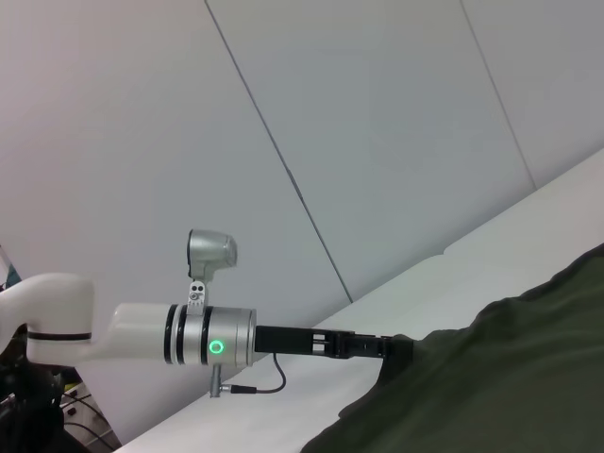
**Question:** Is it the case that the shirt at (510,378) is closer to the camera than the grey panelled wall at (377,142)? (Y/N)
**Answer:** Y

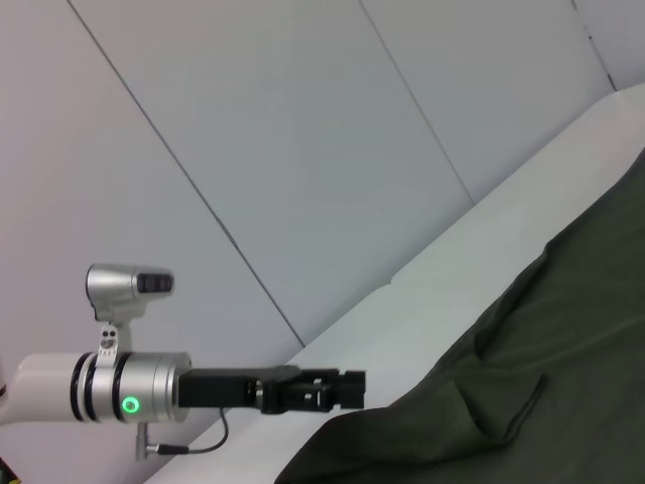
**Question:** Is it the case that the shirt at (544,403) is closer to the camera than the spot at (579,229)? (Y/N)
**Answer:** Y

